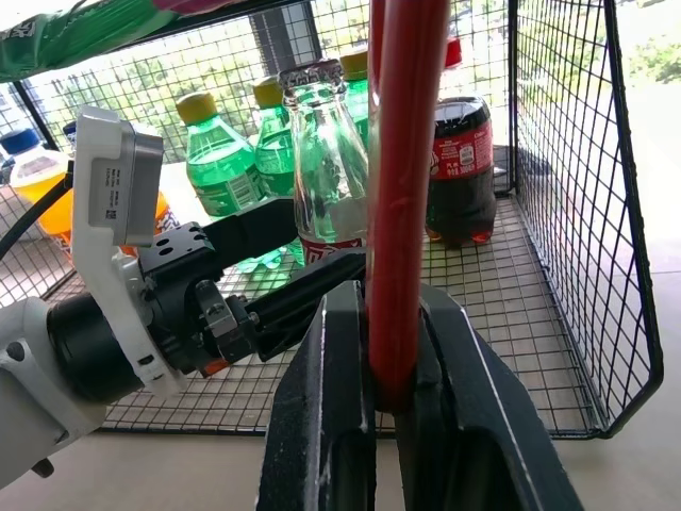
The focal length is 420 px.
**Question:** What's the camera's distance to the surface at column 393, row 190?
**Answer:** roughly 55 mm

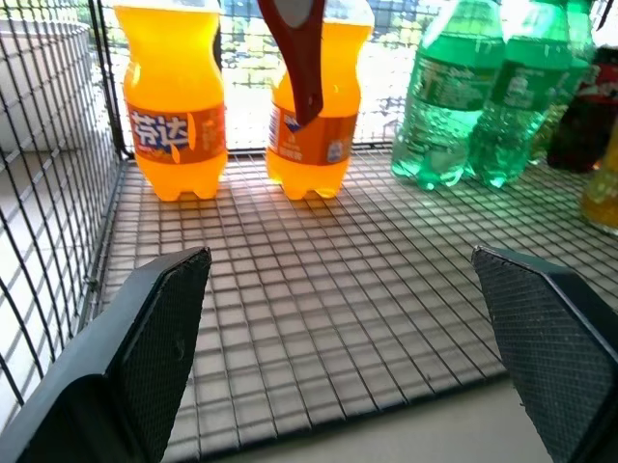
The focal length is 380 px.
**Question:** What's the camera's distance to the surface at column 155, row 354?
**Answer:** roughly 68 mm

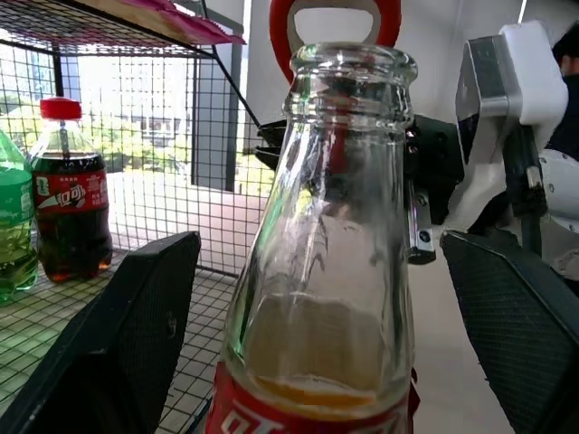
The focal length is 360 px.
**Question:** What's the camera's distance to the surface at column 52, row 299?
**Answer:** roughly 293 mm

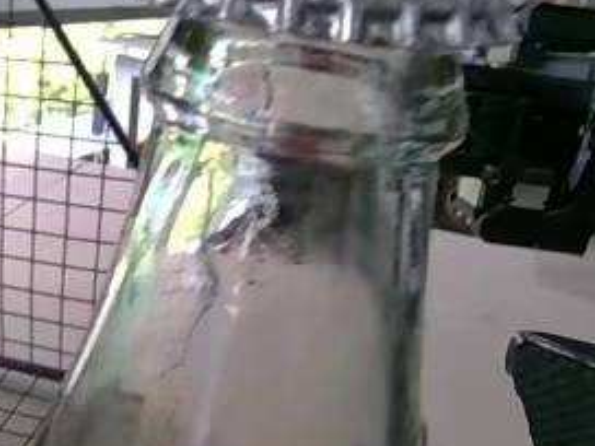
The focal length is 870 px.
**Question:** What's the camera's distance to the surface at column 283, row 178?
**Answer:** roughly 85 mm

